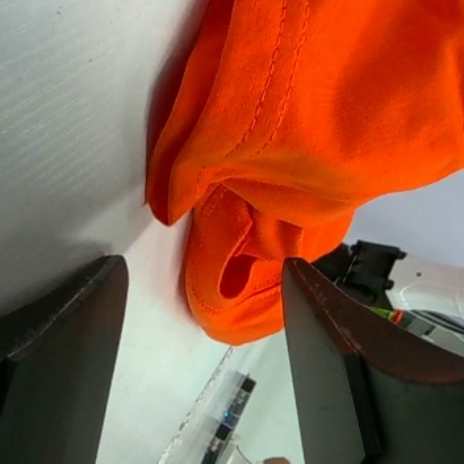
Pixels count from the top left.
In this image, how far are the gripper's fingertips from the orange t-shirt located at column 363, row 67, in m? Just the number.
0.070
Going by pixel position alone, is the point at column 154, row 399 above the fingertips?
no
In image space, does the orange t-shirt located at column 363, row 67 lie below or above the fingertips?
above
